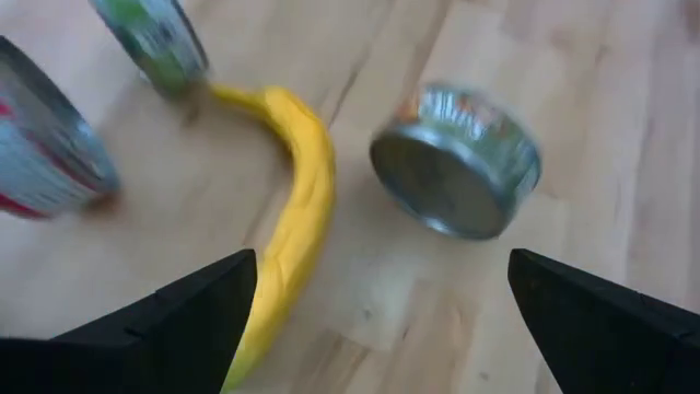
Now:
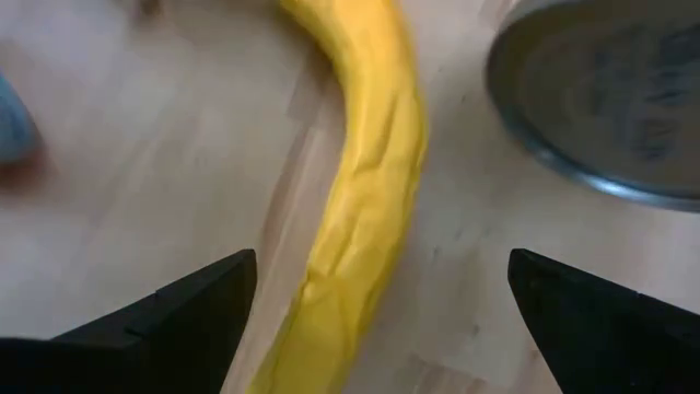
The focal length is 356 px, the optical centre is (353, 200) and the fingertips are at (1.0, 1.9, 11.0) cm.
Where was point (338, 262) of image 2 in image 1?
[280, 252]
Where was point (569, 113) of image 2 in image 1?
[409, 183]
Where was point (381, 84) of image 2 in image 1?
[310, 164]
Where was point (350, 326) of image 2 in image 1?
[283, 283]
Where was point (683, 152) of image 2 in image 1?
[459, 206]
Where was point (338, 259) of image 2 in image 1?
[280, 250]
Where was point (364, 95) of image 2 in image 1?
[301, 169]
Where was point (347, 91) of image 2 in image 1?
[295, 167]
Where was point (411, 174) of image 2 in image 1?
[324, 210]
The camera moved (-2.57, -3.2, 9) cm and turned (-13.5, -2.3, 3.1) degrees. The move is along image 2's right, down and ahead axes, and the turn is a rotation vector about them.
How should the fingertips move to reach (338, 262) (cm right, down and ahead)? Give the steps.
In image 1: (280, 252)
Lens distortion: small
With the camera's turn undone = (280, 252) rotated by (13.5, 2.3, -3.1) degrees = (296, 171)
Parallax in y = 171 - 262 = -91 px
Pixels from centre = 171 - 200 = -29 px
Depth = (focal length · move down - pixels from centre · move ahead) / parallax = (356 · (-3.2) - (-29) · 9) / (-91) = (-1139.2 - (-261)) / (-91) = -878.2 / (-91) = 9.7 cm
Right of the camera = (x - centre x) · depth / focal length = (338 - 353) · 9.7 / 356 = -0.4 cm
Down from the camera = (y - centre y) · depth / focal length = (262 - 200) · 9.7 / 356 = 1.7 cm
Offset = (right, down, depth) - fingertips = (-0.4, 1.7, 9.7) - (1.0, 1.9, 11.0) = (-1.4, -0.2, -1.3) cm
Between the fingers? yes
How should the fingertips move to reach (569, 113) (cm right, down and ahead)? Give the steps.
In image 1: (409, 183)
Lens distortion: small
With the camera's turn undone = (409, 183) rotated by (13.5, 2.3, -3.1) degrees = (423, 92)
Parallax in x = 423 - 569 = -146 px
Pixels from centre = 423 - 353 = 70 px
Depth = (focal length · move right - pixels from centre · move ahead) / parallax = (356 · (-2.57) - 70 · 9) / (-146) = (-914.92 - 630) / (-146) = -1544.92 / (-146) = 10.6 cm
Right of the camera = (x - centre x) · depth / focal length = (569 - 353) · 10.6 / 356 = 6.4 cm
Down from the camera = (y - centre y) · depth / focal length = (113 - 200) · 10.6 / 356 = -2.6 cm
Offset = (right, down, depth) - fingertips = (6.4, -2.6, 10.6) - (1.0, 1.9, 11.0) = (5.4, -4.5, -0.4) cm
Between the fingers? no
